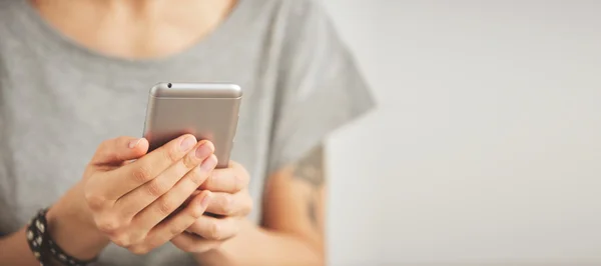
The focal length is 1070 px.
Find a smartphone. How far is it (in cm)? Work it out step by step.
Location: (194, 115)
Edge pixels: (146, 111), (237, 118)
Size in the image = √((237 − 146)² + (118 − 111)²) = 91 px
Physical size ≈ 7.4 cm
Depth = focal length × physical size ÷ size in the image = 1070 × 7.4 ÷ 91 = 87.0 cm
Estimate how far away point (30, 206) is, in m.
0.953
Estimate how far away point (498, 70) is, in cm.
102.2
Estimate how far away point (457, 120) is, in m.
1.024
